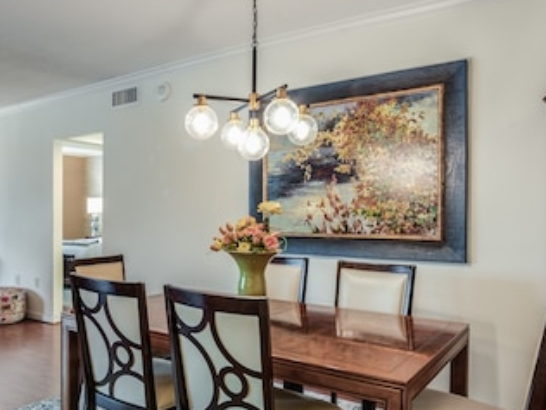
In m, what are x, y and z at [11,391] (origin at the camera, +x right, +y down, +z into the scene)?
(-1.83, 1.31, 3.40)

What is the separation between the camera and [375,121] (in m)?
3.55

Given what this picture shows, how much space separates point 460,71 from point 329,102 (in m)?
0.81

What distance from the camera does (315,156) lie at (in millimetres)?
3740

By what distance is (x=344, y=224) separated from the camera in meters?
3.63

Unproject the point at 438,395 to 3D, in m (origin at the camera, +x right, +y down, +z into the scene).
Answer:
(0.67, 0.80, 2.31)

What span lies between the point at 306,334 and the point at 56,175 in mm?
4151

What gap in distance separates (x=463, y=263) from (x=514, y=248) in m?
0.27

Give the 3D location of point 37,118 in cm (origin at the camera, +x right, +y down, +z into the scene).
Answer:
(-262, -96, 557)

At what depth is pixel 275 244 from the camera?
99.5 inches

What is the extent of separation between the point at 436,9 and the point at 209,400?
2670 millimetres

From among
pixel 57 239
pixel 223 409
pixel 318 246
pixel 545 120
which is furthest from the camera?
pixel 57 239

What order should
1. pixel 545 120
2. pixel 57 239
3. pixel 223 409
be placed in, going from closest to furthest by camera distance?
1. pixel 223 409
2. pixel 545 120
3. pixel 57 239

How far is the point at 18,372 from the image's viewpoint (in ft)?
12.5

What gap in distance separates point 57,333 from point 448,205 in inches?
153

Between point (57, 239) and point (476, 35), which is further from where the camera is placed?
point (57, 239)

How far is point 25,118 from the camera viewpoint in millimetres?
5698

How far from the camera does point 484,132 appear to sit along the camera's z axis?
3272 mm

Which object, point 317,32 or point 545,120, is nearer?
point 545,120

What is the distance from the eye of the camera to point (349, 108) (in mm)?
3641

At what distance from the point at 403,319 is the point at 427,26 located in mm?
1833

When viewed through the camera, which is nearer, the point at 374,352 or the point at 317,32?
the point at 374,352

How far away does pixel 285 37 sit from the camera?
3881 mm
